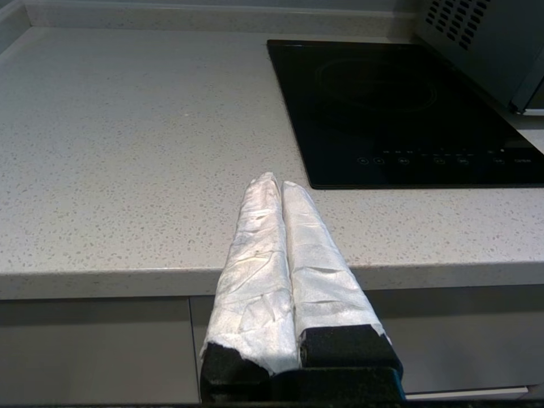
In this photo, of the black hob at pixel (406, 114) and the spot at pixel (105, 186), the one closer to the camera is the spot at pixel (105, 186).
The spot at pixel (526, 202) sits 43.3cm from the camera.
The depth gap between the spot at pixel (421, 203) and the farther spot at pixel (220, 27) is 34.8cm.
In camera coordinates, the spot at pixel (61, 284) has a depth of 31.4cm.
